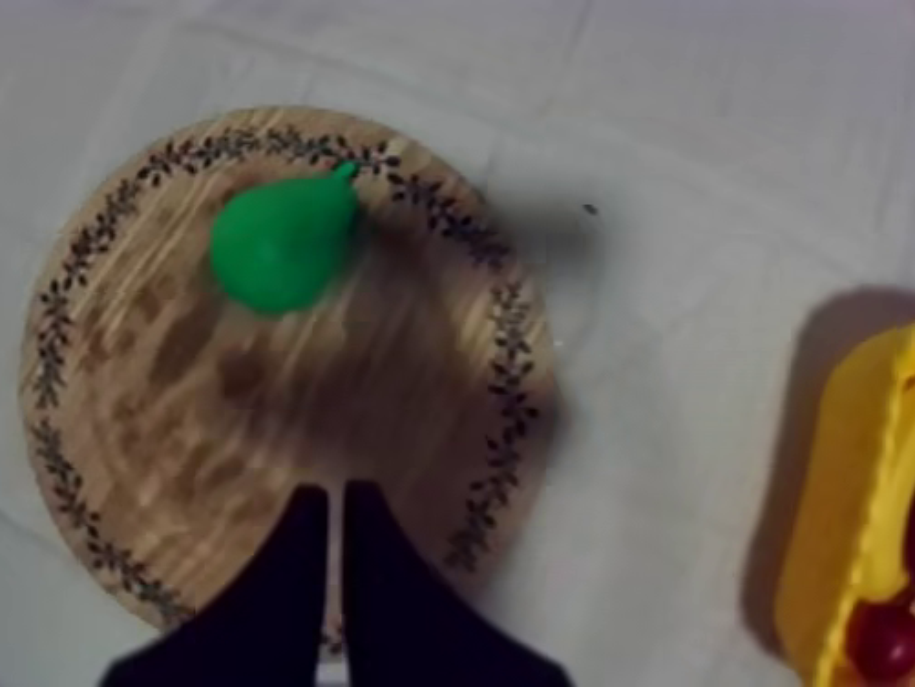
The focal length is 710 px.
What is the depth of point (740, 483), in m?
0.34
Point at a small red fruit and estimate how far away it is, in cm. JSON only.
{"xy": [886, 640], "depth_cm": 28.7}
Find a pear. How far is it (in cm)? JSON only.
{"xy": [282, 238], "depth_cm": 33.4}
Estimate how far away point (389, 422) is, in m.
0.37
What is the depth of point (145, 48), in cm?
41.1
